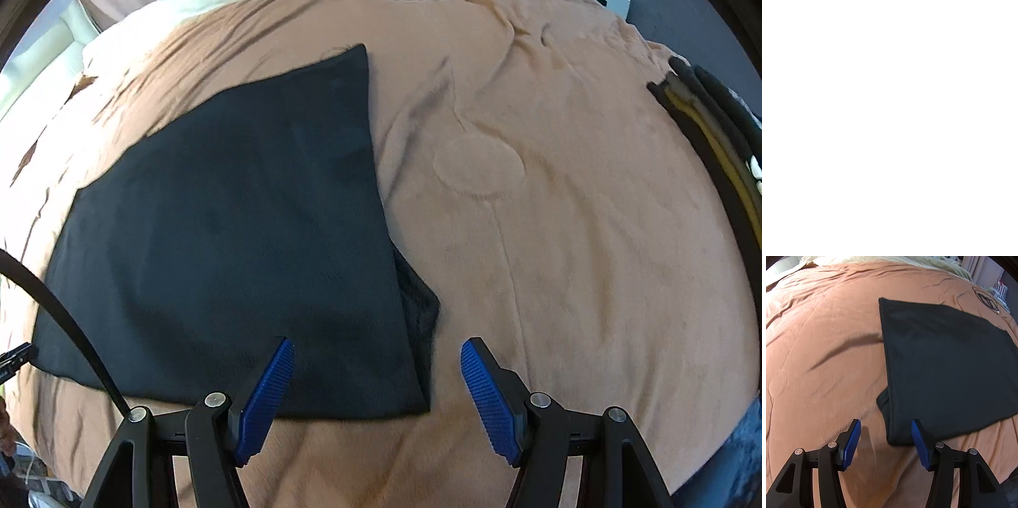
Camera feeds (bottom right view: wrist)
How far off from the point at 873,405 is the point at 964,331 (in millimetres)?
226

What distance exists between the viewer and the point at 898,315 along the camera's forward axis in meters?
0.196

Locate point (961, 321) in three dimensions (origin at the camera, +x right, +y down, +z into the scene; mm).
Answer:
(159, -139, 213)

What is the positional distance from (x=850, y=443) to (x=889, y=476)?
67 mm

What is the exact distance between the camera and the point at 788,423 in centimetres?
10.5

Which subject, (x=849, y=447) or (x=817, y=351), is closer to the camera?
(x=849, y=447)

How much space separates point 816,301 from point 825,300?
0.112ft

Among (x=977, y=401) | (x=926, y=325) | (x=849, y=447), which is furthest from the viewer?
(x=926, y=325)

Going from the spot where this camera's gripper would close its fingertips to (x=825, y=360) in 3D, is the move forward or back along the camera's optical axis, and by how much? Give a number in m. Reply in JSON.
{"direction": "forward", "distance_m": 0.022}

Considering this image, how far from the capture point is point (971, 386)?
14.2 centimetres

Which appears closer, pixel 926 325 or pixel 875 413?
pixel 875 413

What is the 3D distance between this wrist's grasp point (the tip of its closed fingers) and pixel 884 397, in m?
0.027

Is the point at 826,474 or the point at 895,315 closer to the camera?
the point at 826,474

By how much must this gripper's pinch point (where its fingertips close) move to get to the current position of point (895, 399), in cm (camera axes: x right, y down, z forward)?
(1.2, -2.5, -0.1)

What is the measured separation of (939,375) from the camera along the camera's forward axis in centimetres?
14.3

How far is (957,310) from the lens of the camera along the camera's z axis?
244 mm

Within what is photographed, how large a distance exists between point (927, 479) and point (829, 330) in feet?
0.882

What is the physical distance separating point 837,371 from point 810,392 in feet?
0.153

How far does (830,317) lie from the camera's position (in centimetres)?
19.9

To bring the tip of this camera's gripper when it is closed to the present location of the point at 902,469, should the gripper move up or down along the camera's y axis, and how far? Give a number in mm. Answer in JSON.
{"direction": "down", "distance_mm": 48}

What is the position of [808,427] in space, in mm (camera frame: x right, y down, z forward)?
(-99, 53, 109)

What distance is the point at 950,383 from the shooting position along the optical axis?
14.1 cm

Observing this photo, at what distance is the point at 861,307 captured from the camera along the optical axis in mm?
216

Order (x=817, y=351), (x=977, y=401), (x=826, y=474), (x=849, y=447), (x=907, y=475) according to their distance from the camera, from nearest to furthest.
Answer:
(x=826, y=474) < (x=849, y=447) < (x=907, y=475) < (x=977, y=401) < (x=817, y=351)

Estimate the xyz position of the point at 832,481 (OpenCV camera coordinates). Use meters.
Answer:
(-0.027, 0.045, 0.035)

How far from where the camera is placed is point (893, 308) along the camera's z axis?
8.21 inches

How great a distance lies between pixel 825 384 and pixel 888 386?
0.265ft
